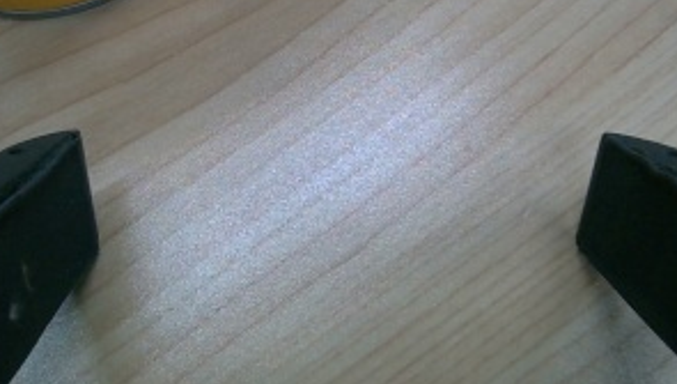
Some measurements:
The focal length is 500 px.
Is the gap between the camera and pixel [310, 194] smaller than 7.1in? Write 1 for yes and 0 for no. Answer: 1
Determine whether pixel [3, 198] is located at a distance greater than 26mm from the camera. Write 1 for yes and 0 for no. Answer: 1
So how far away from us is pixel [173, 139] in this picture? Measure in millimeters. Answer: Close to 100mm.
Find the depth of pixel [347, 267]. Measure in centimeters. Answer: 9.5cm.
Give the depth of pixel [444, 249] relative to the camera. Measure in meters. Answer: I'd say 0.098m.
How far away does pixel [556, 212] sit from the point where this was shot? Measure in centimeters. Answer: Depth: 10.2cm.
